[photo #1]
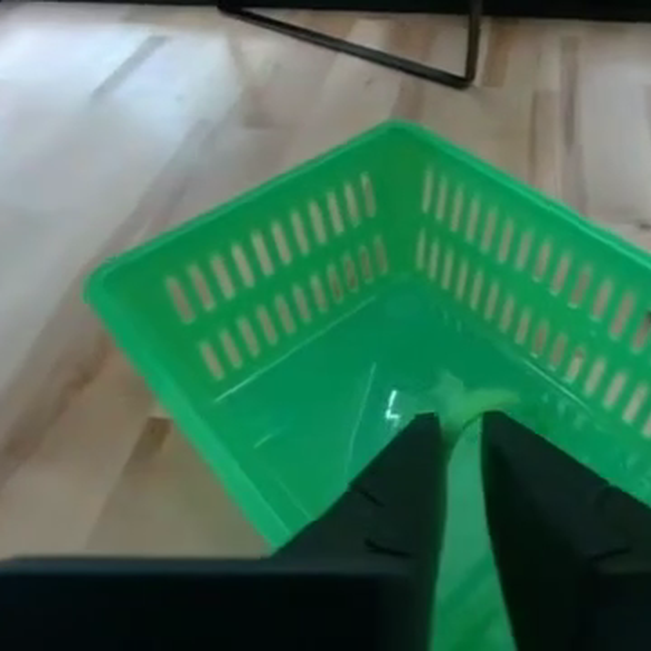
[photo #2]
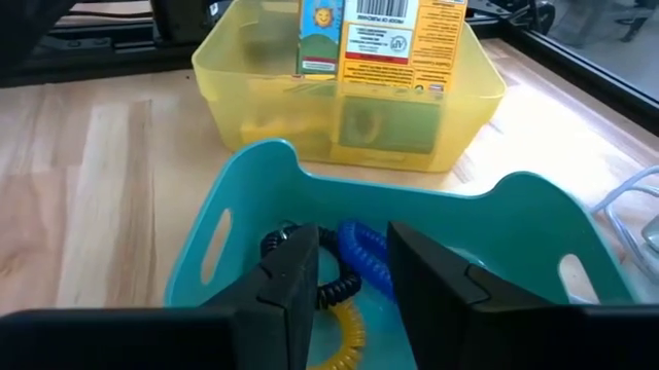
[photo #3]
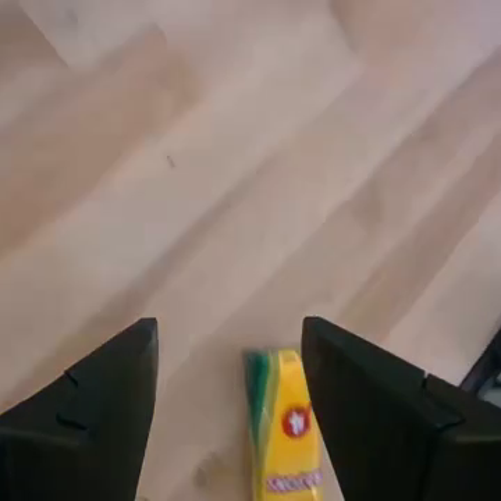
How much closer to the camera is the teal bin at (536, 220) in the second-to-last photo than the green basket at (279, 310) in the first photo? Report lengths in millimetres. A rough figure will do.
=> 34 millimeters
